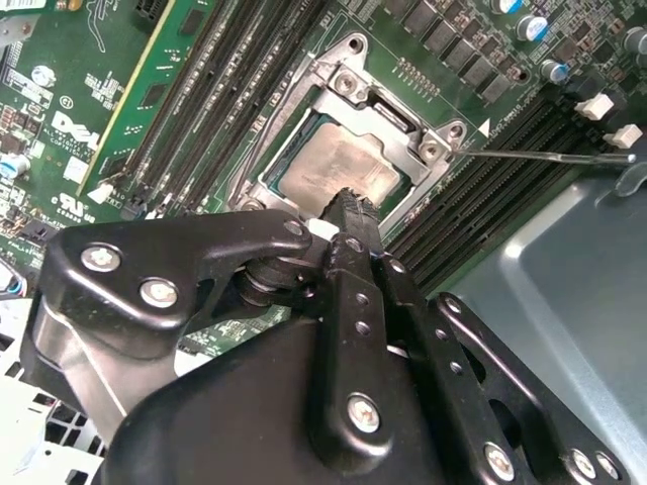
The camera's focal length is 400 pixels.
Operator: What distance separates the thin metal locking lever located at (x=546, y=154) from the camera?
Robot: Depth: 6.9 inches.
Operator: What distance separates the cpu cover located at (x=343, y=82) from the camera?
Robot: Depth: 6.2 inches.
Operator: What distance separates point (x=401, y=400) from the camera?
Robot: Depth: 3.1 inches.
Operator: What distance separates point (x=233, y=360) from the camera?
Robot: Depth: 2.7 inches.
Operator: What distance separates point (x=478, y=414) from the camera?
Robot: Depth: 2.9 inches.
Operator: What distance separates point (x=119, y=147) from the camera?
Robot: Depth: 6.0 inches.
